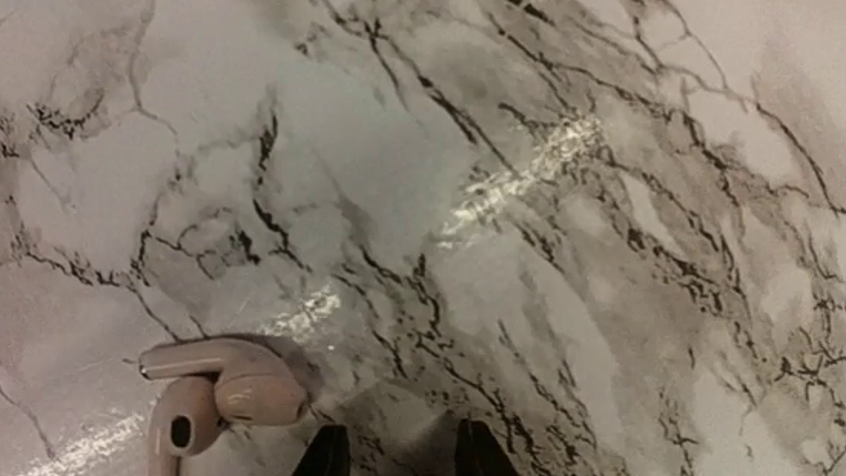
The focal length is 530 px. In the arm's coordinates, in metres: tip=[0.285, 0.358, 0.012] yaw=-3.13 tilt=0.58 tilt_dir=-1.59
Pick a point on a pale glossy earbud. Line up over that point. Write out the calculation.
Pale glossy earbud: pixel (257, 390)
Spot straight below the gripper: (406, 443)
Error right in the picture ~ -0.027 m
Error up in the picture ~ 0.013 m
Picture right, in the arm's axes = (cos(yaw), sin(yaw)) = (cos(-3.13), sin(-3.13)) = (-1.000, -0.012)
Picture up, in the arm's axes = (-sin(yaw), cos(yaw)) = (0.012, -1.000)
Move = error right * picture right + error up * picture up = -0.027 * (-1.000, -0.012) + 0.013 * (0.012, -1.000) = (0.027, -0.013) m
Target = tip + move = (0.285, 0.358) + (0.027, -0.013) = (0.312, 0.345) m
Distance to move = sqrt(0.027**2 + (-0.013)**2) = 0.030 m
Lined up to begin with (within 0.02 m)? 0.030 >= 0.02, so no
